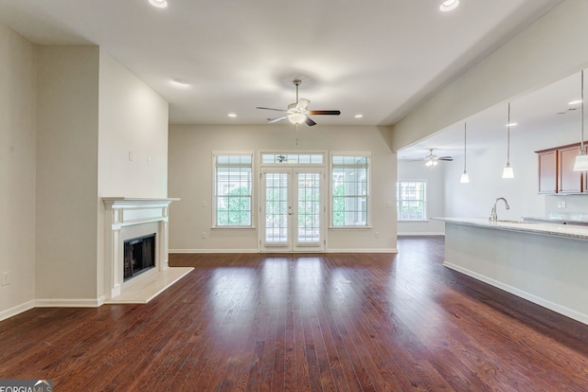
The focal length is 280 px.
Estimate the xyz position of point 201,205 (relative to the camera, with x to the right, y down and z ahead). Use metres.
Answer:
(-2.18, 0.24, 6.52)

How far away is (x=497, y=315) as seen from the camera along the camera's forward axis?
118 inches

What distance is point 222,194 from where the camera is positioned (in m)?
6.61

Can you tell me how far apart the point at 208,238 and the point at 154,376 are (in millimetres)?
4665

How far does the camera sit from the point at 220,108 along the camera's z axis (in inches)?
216

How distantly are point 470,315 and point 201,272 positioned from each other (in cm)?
398

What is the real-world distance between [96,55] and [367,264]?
5306mm

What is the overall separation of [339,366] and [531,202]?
301 inches

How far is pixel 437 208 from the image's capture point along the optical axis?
10259mm

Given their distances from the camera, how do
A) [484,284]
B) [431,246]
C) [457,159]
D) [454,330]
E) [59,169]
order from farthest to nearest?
[457,159] → [431,246] → [484,284] → [59,169] → [454,330]

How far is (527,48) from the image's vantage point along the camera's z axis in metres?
2.82

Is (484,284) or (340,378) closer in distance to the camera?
(340,378)

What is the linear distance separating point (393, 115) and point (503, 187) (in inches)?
178

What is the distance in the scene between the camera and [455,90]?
4.06m

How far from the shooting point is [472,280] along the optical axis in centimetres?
434

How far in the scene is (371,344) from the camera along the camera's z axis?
7.90ft

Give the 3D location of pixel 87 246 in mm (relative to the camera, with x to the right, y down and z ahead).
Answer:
(-2440, 600, 3280)

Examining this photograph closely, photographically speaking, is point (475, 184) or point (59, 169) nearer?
point (59, 169)

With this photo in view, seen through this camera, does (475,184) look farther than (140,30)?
Yes

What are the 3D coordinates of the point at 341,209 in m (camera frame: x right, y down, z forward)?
(1.15, 0.34, 6.73)

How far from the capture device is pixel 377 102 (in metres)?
5.12

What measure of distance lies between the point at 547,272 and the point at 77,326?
5.23 meters

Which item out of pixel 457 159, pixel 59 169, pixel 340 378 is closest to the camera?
pixel 340 378
